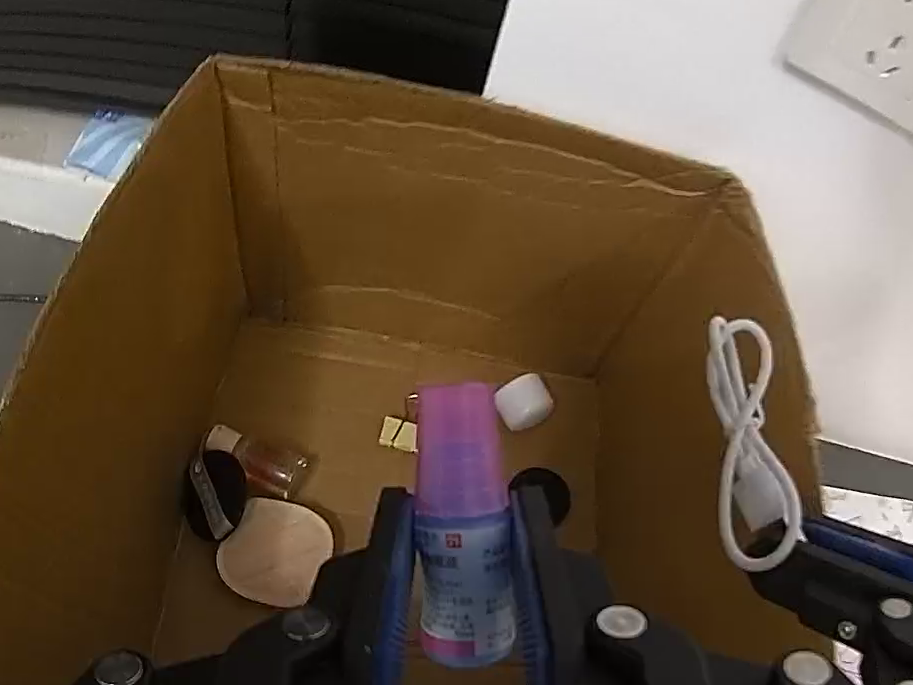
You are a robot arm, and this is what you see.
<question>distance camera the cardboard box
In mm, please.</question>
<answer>From the lens, the cardboard box is about 351 millimeters away.</answer>
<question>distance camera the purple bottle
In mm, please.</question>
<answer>From the lens, the purple bottle is about 103 millimeters away.</answer>
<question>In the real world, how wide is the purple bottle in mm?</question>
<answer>The purple bottle measures 17 millimeters across.</answer>
